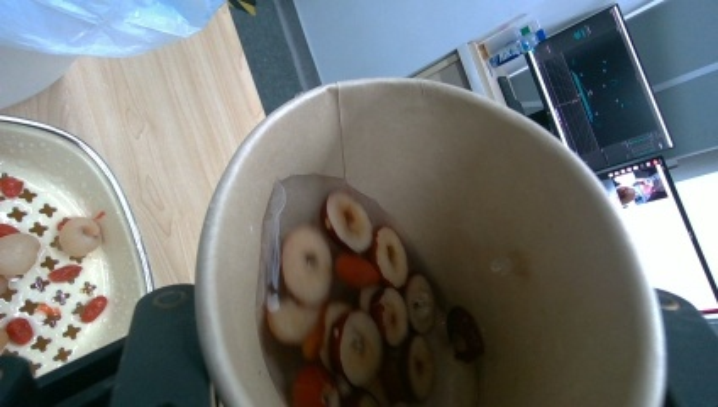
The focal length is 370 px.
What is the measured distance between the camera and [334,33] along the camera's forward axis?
1.588 metres

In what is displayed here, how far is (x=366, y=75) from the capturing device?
1543 millimetres

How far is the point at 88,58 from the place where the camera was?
339mm

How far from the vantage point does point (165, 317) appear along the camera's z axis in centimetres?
6.3

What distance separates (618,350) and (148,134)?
1.332 feet

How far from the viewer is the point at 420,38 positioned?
1396 millimetres

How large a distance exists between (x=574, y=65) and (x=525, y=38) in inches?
12.24

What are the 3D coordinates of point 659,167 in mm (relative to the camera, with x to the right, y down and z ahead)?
(1160, -143, 1397)

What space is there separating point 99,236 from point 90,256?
0.044ft

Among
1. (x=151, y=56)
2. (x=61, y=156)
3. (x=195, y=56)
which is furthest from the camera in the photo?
(x=195, y=56)

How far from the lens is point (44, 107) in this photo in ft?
0.981

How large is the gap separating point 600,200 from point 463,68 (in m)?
1.411

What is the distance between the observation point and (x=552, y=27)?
1.413 metres

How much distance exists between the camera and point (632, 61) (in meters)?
1.397

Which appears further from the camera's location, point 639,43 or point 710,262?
point 639,43

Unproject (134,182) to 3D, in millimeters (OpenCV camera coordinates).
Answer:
(-207, -20, 339)

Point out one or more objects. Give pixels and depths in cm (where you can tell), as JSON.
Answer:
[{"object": "strainer", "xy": [127, 246], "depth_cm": 20.3}, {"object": "cup", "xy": [508, 211]}]
